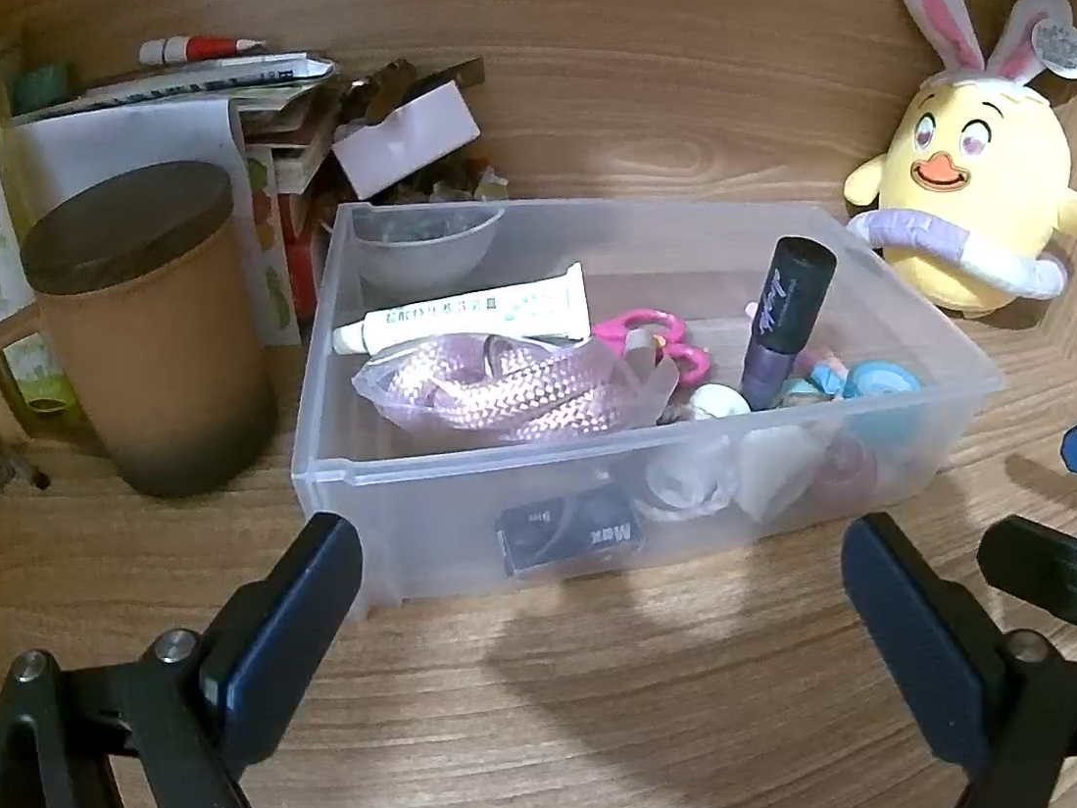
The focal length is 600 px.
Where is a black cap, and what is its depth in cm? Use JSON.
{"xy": [801, 272], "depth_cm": 22.3}
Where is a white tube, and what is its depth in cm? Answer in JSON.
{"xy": [551, 307], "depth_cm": 18.1}
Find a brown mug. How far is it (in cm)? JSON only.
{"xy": [142, 312], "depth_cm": 15.1}
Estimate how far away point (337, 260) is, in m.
0.212
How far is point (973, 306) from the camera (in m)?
0.364
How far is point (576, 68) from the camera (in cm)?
35.1
